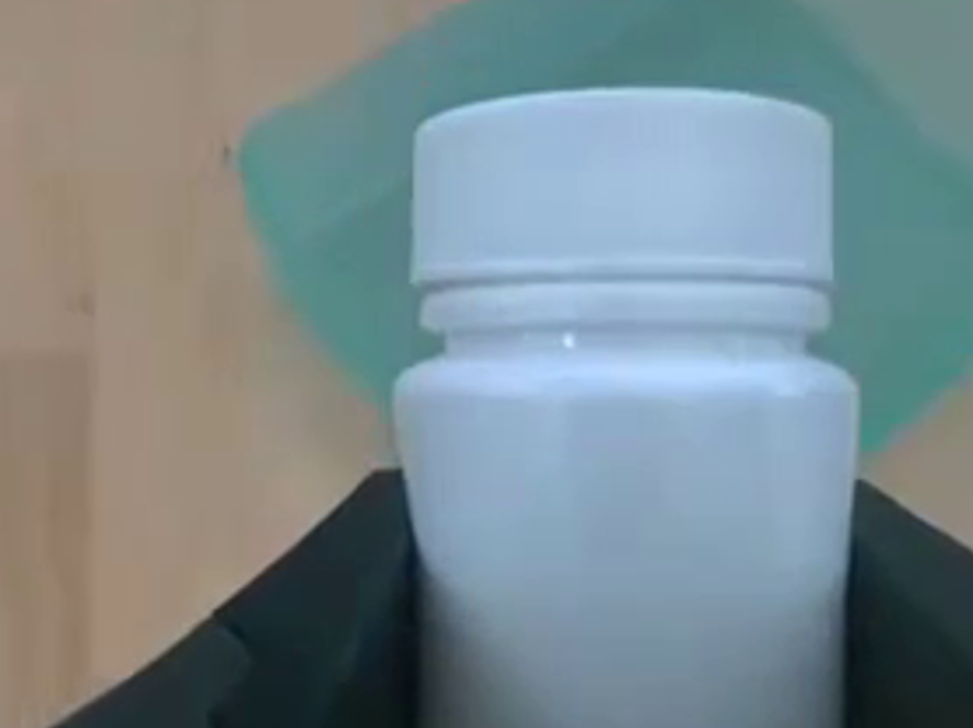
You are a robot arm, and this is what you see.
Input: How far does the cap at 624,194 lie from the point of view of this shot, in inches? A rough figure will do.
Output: 3 inches
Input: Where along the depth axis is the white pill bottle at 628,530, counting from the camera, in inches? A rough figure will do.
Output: 3 inches
